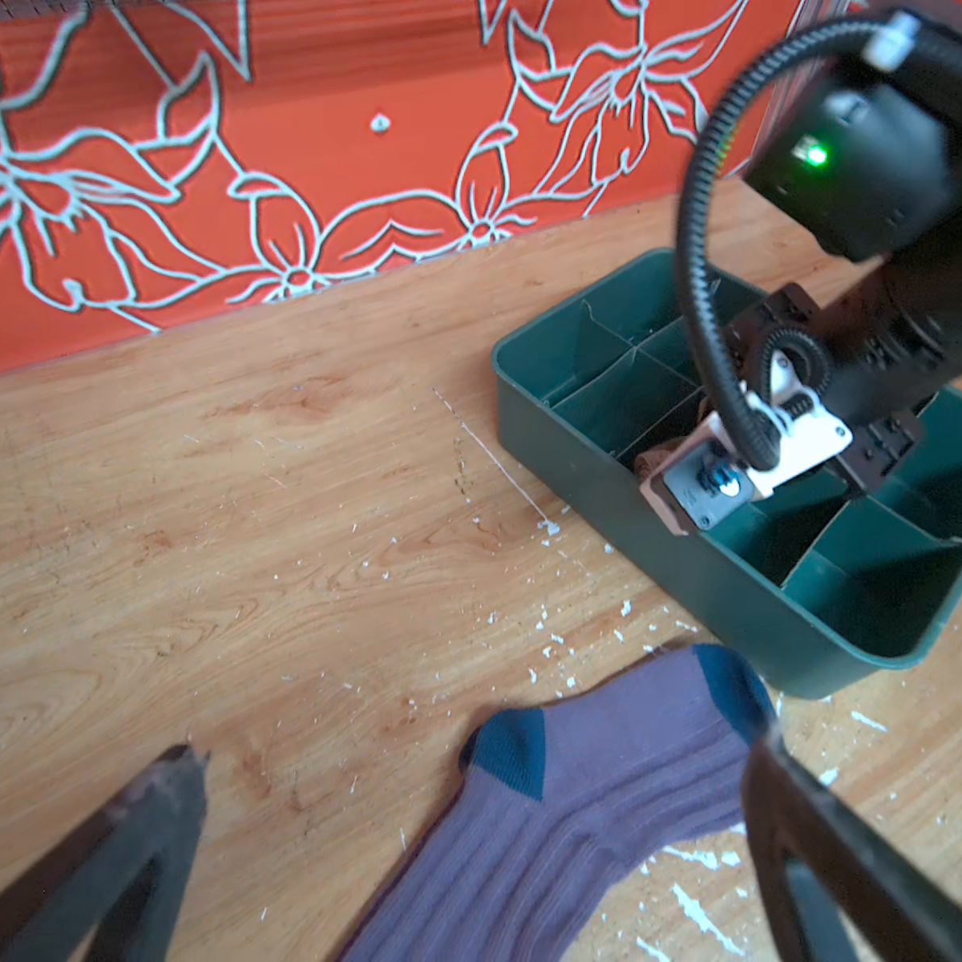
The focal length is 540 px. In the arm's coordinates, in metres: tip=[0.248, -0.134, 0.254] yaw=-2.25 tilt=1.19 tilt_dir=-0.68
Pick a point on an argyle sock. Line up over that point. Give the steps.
Argyle sock: at (604, 776)
Going straight down, the gripper lands at: (459, 903)
Gap right in the picture ≈ 0.081 m
Gap up in the picture ≈ 0.053 m
Picture right, in the arm's axes = (cos(yaw), sin(yaw)) = (cos(-2.25), sin(-2.25)) = (-0.628, -0.778)
Picture up, in the arm's axes = (-sin(yaw), cos(yaw)) = (0.778, -0.628)
Move = gap right × picture right + gap up × picture up = 0.081 × (-0.628, -0.778) + 0.053 × (0.778, -0.628) = (-0.010, -0.096) m
Goal = tip + move = (0.248, -0.134) + (-0.010, -0.096) = (0.238, -0.230) m
Length of the move = √((-0.010)² + (-0.096)²) = 0.097 m
Already lined up (within 0.02 m)? 0.097 ≥ 0.02, so no
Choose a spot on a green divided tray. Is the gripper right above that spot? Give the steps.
Green divided tray: at (822, 583)
Going straight down, the gripper lands at: (459, 903)
Gap right in the picture ≈ 0.258 m
Gap up in the picture ≈ 0.167 m
Picture right, in the arm's axes = (cos(yaw), sin(yaw)) = (cos(-2.25), sin(-2.25)) = (-0.628, -0.778)
Picture up, in the arm's axes = (-sin(yaw), cos(yaw)) = (0.778, -0.628)
Move = gap right × picture right + gap up × picture up = 0.258 × (-0.628, -0.778) + 0.167 × (0.778, -0.628) = (-0.032, -0.306) m
Goal = tip + move = (0.248, -0.134) + (-0.032, -0.306) = (0.216, -0.440) m
Length of the move = √((-0.032)² + (-0.306)²) = 0.308 m
Lined up (within 0.02 m)? 0.308 ≥ 0.02, so no
